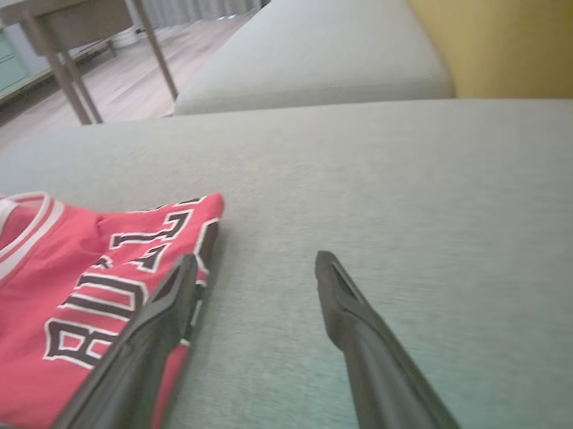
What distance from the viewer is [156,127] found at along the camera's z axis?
0.421 metres

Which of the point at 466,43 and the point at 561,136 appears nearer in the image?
the point at 561,136

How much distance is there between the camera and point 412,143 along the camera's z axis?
297 millimetres

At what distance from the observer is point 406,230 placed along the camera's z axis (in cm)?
21.5

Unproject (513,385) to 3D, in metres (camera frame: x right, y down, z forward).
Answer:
(0.111, 0.083, 0.145)

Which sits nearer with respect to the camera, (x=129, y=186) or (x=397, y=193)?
(x=397, y=193)

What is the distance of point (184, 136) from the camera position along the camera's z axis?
37.7cm

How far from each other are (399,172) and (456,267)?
0.325 ft

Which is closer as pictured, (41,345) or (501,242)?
(41,345)

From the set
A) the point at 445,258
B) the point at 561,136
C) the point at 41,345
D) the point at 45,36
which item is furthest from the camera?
the point at 45,36

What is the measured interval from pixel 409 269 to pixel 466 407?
78mm

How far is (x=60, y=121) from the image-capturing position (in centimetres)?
162.9

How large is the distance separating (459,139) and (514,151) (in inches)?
1.75

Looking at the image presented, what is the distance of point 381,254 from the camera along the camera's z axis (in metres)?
0.202

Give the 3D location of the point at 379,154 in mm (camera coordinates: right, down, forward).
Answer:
(85, -55, 288)

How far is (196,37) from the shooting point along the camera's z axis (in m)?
2.806

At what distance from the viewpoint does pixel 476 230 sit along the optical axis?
8.29 inches

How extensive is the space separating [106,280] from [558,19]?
58.8 centimetres

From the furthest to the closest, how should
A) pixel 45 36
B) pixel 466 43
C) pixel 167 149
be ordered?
pixel 45 36 > pixel 466 43 > pixel 167 149

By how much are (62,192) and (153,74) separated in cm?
211.3

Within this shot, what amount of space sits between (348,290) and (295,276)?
107 millimetres

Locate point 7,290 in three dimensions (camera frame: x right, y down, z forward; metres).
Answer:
(-0.188, 0.051, 0.171)

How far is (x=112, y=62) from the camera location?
8.499 ft
